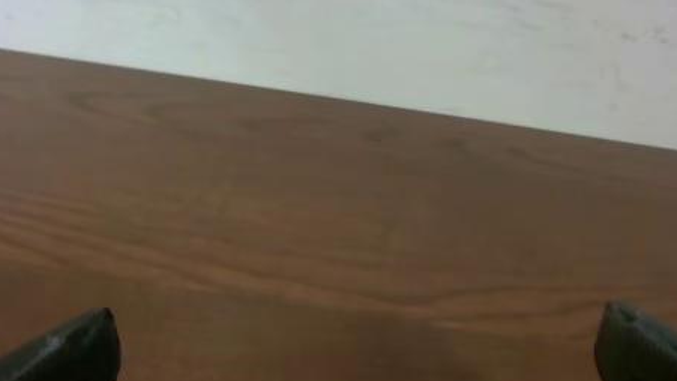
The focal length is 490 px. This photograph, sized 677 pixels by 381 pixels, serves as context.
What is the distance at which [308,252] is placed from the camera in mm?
364

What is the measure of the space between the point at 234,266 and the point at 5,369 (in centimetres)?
27.6

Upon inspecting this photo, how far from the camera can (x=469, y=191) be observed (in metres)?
0.457

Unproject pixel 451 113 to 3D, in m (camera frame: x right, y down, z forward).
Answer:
(0.137, -0.094, 0.586)

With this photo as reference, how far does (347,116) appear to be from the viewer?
1.836ft

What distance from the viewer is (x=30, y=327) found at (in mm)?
285

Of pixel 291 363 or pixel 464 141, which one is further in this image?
pixel 464 141

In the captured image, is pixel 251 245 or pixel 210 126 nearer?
pixel 251 245

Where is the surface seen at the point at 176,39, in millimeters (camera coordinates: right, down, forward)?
(-193, -180, 577)

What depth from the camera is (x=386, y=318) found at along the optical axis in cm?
32.1

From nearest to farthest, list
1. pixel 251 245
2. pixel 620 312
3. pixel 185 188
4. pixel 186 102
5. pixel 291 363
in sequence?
pixel 620 312
pixel 291 363
pixel 251 245
pixel 185 188
pixel 186 102

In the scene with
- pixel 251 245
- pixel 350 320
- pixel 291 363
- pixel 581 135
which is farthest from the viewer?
pixel 581 135

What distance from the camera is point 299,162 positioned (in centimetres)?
46.5

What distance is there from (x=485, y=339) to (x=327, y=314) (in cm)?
10.3

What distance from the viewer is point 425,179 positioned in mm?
466

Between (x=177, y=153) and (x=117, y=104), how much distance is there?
4.95 inches

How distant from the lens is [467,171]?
1.594 feet

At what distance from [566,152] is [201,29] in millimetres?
446

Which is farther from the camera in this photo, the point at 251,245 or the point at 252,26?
the point at 252,26

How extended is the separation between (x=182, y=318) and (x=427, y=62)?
1.286 feet

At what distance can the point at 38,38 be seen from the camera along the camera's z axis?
0.599 meters

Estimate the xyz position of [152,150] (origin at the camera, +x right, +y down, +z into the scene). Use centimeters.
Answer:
(-17.2, -3.7, 45.4)

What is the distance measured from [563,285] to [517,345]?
0.262ft
